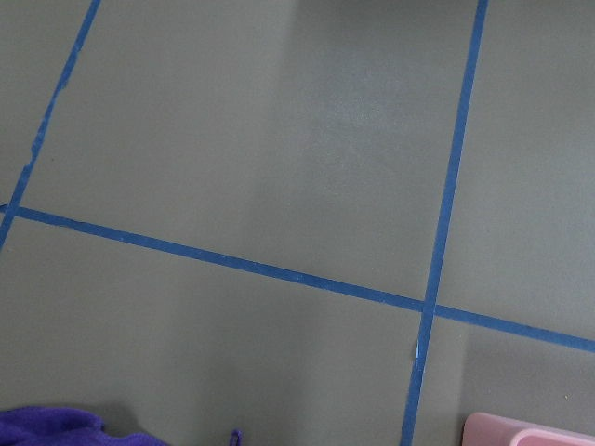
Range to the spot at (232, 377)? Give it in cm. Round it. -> 37 centimeters
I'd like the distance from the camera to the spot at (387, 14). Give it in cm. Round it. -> 45 centimeters
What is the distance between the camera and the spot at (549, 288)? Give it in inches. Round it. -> 15 inches
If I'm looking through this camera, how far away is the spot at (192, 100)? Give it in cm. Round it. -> 43 centimeters
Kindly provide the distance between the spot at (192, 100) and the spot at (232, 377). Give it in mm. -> 268 millimeters
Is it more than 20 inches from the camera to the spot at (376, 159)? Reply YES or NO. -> NO
